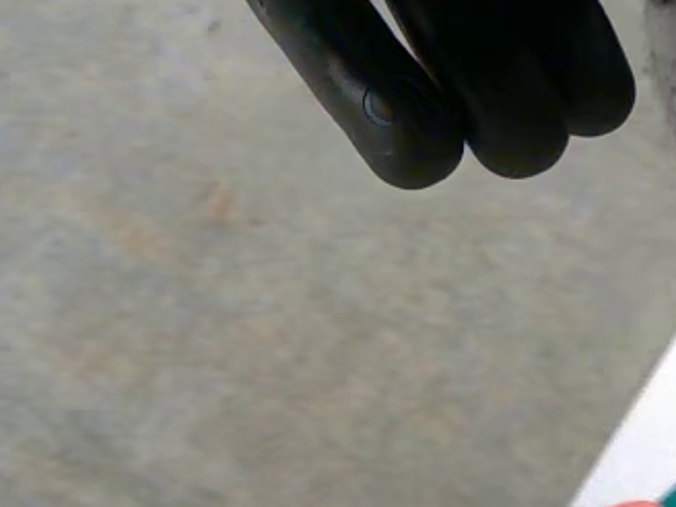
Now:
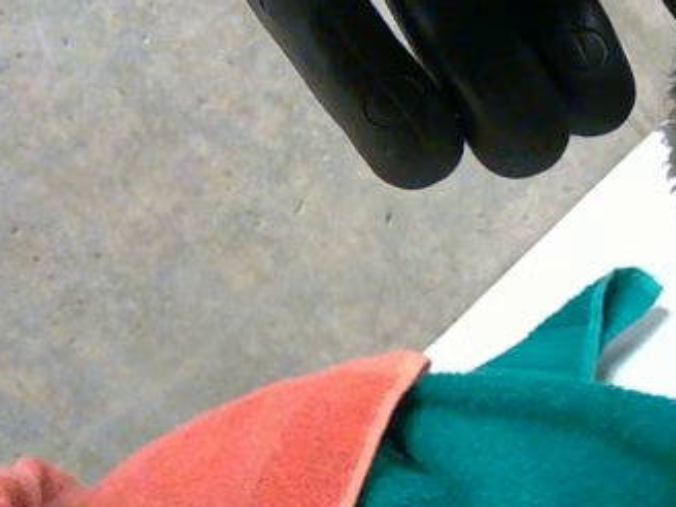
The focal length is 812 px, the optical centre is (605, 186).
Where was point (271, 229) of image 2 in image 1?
[458, 391]
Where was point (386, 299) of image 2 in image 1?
[559, 424]
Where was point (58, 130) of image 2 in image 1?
[285, 355]
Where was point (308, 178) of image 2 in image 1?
[478, 342]
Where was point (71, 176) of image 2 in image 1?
[301, 388]
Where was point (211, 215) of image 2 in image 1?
[410, 391]
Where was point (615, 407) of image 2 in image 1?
out of view
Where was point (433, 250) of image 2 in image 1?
[588, 374]
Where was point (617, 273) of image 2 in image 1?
out of view
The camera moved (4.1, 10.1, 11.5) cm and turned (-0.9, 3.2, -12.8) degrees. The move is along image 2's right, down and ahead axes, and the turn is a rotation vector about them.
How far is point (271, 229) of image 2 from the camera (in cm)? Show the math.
Same point in image 1: (458, 391)
Lens distortion: small
With the camera's turn undone = (458, 391) rotated by (0.9, -3.2, 12.8) degrees = (371, 337)
Disparity in y = 337 - 229 = 108 px
Pixels from centre = 337 - 186 = 151 px
Depth = (focal length * move down - pixels from centre * move ahead) / disparity = (812 * 10.1 - 151 * 11.5) / 108 = (8201.2 - 1736.5) / 108 = 6464.7 / 108 = 59.9 cm
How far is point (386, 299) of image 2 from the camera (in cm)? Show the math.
Same point in image 1: (559, 424)
Lens distortion: small
With the camera's turn undone = (559, 424) rotated by (0.9, -3.2, 12.8) degrees = (464, 391)
Disparity in y = 391 - 299 = 92 px
Pixels from centre = 391 - 186 = 205 px
Depth = (focal length * move down - pixels from centre * move ahead) / disparity = (812 * 10.1 - 205 * 11.5) / 92 = (8201.2 - 2357.5) / 92 = 5843.7 / 92 = 63.5 cm
